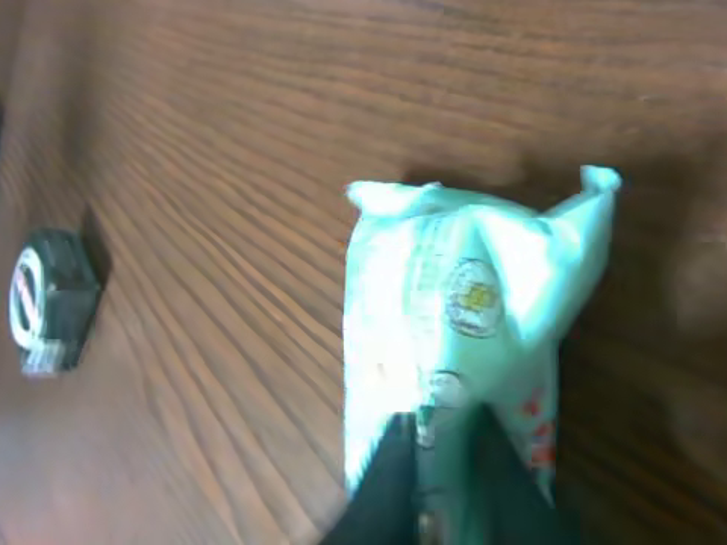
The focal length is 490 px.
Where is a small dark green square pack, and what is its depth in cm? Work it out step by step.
Position in the image: (49, 295)
Edge pixels: (33, 376), (69, 232)
Size in the image = √((69 − 33)² + (376 − 232)²) = 148 px
Physical size ≈ 8.5 cm
Depth = focal length × physical size ÷ size in the image = 490 × 8.5 ÷ 148 = 28.1 cm
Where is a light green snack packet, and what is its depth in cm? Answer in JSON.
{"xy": [465, 309], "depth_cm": 8.7}
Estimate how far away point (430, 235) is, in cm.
9.1
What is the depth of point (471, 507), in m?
0.08
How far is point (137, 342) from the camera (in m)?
0.24
